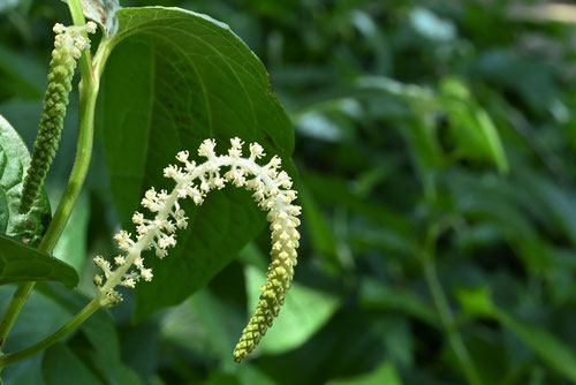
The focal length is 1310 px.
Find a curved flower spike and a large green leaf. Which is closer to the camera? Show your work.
Curved flower spike: at (175, 218), depth ≈ 34.5 cm
Large green leaf: at (177, 115), depth ≈ 41.4 cm
Comparison: 34.5 < 41.4
Answer: curved flower spike
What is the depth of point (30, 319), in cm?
45.4
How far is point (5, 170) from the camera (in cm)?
35.9
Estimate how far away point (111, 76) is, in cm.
45.0
